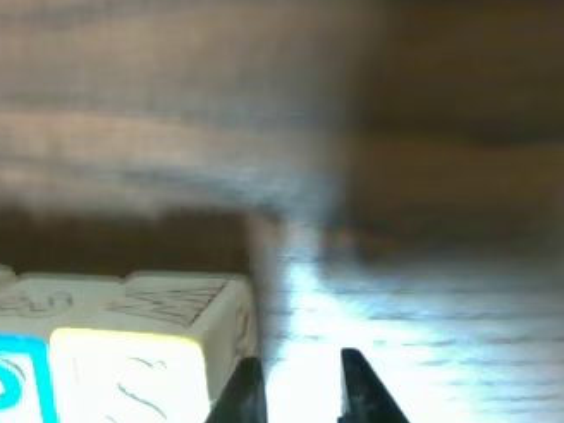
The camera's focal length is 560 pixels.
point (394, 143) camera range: 4.3 in.
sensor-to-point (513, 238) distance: 4.2 in.
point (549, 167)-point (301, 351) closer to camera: Point (549, 167).
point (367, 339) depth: 4.7 in.
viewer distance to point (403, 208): 4.4 in.
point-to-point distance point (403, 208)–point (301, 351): 1.5 in.
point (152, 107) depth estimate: 4.7 in.
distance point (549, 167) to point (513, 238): 0.6 in.
